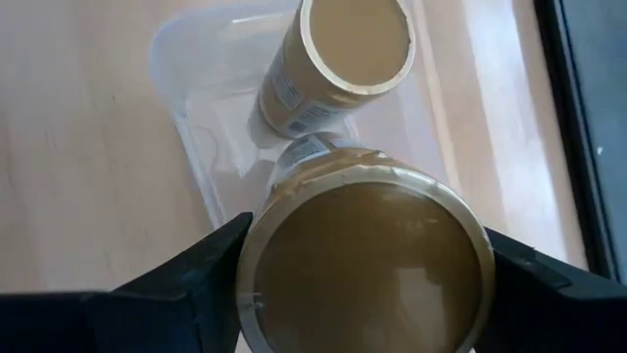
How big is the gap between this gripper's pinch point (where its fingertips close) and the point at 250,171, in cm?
14.3

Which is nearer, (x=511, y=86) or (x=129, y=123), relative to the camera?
(x=129, y=123)

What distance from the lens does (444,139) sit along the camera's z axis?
0.30 metres

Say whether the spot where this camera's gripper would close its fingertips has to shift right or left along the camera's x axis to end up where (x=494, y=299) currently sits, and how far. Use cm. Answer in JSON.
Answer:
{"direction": "right", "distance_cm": 3.3}

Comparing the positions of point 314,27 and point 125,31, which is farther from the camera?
point 125,31

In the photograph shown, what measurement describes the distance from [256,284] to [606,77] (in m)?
0.50

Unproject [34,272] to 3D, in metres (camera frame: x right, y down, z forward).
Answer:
(-0.172, 0.058, 0.194)

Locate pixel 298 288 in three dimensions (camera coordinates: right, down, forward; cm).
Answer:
(-0.4, 2.5, 7.2)

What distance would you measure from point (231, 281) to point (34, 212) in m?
0.19

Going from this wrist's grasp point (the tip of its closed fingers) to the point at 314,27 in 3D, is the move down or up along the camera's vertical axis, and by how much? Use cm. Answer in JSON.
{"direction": "up", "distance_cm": 8.2}

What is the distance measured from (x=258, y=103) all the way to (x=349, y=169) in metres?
0.19

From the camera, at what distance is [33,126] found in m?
0.20

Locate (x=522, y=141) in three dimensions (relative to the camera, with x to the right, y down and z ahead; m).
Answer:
(0.216, -0.038, 0.326)

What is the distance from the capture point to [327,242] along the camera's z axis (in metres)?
0.07

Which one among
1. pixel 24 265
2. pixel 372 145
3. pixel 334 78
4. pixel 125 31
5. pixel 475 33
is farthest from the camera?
pixel 475 33

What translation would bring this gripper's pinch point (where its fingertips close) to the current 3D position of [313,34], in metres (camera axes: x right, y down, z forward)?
(-0.011, -0.079, 0.026)

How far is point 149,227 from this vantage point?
0.21m

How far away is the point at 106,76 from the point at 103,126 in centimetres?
3.3

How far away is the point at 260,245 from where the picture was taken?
0.236ft

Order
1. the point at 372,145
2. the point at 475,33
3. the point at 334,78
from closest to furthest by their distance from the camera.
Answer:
the point at 334,78 → the point at 372,145 → the point at 475,33

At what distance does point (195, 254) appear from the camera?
7.3 centimetres

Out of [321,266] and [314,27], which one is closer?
[321,266]

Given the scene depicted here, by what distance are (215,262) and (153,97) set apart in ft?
0.63

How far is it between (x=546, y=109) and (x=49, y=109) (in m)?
0.44

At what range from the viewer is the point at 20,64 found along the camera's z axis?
7.77 inches

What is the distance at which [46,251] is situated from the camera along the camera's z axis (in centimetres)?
19.6

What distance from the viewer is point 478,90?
31.2cm
